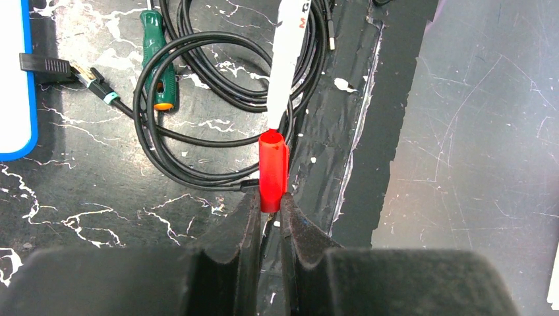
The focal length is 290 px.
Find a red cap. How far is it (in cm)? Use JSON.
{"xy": [274, 151], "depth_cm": 12.3}
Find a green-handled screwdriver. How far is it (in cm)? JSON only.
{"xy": [152, 19], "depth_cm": 24.8}
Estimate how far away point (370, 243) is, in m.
0.321
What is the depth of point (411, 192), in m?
0.336
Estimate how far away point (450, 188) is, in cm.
35.1
